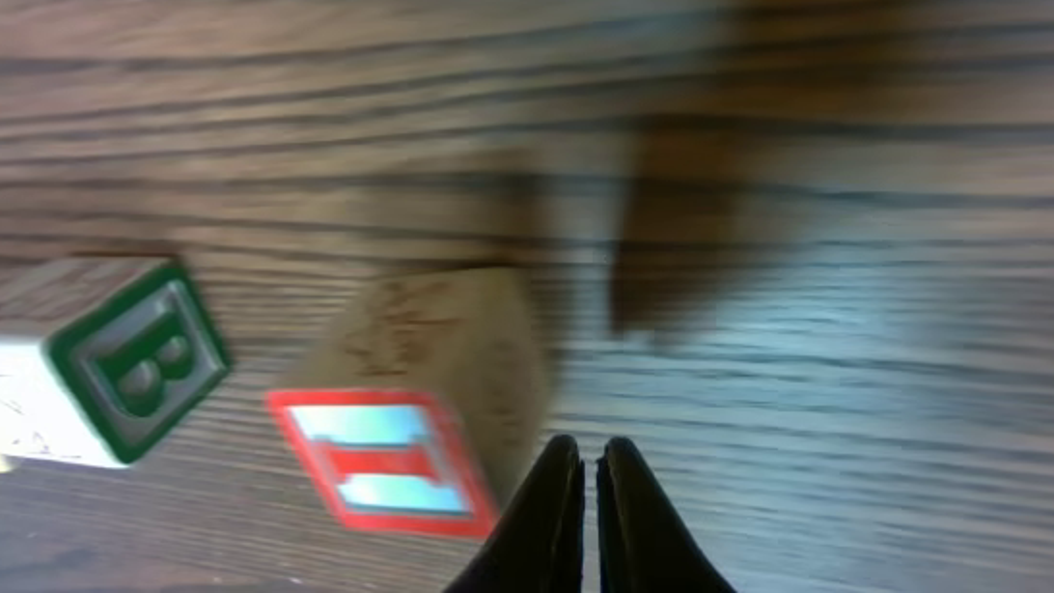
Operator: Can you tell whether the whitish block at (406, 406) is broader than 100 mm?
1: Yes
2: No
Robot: 2
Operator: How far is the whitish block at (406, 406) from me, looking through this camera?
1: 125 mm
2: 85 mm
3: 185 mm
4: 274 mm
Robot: 2
